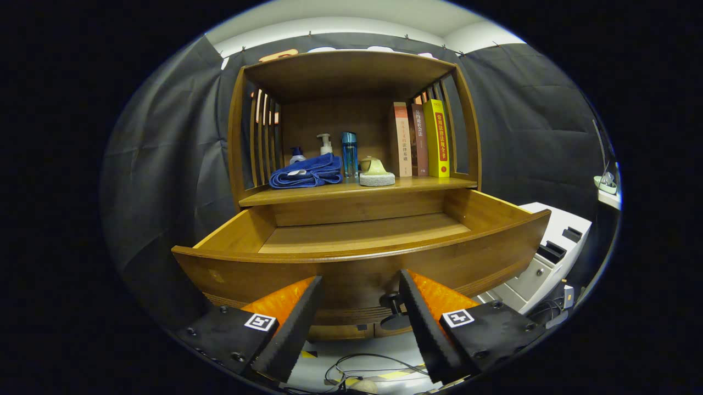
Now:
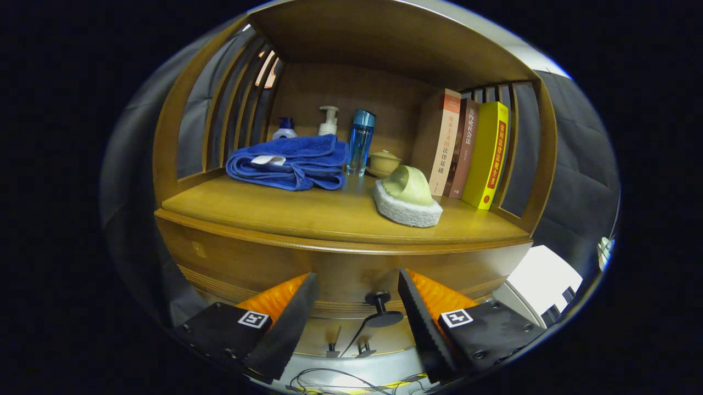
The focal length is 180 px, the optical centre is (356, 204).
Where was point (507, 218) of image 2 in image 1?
[462, 177]
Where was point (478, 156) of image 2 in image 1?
[430, 142]
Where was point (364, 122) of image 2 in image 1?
[349, 139]
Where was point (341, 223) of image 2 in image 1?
[341, 190]
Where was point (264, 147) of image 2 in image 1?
[291, 167]
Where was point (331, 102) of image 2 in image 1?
[323, 130]
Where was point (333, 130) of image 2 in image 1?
[329, 150]
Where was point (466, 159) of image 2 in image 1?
[422, 146]
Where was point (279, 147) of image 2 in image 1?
[300, 165]
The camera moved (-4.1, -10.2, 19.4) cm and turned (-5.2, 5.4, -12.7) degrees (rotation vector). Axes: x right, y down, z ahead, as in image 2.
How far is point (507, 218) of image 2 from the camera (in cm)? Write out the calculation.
Match in image 1: (462, 177)
Lens distortion: too large to triangulate
Depth by eye ≈ 28.3 cm
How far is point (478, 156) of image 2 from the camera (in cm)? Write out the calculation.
Match in image 1: (430, 142)
Lens distortion: too large to triangulate
Depth by eye ≈ 33.9 cm
